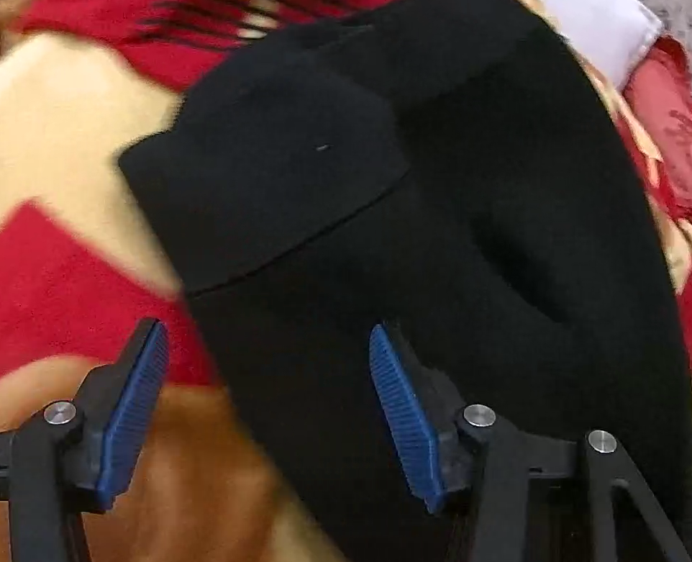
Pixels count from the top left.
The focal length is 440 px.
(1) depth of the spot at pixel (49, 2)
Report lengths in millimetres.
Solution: I'd say 139 millimetres.
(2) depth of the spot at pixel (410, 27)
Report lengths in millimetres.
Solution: I'd say 184 millimetres.
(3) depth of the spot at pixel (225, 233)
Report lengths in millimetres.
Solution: I'd say 128 millimetres.
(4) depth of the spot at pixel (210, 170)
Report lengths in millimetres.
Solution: I'd say 130 millimetres.
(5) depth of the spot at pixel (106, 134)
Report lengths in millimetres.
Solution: I'd say 140 millimetres.
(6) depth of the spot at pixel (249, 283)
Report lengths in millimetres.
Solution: I'd say 127 millimetres.
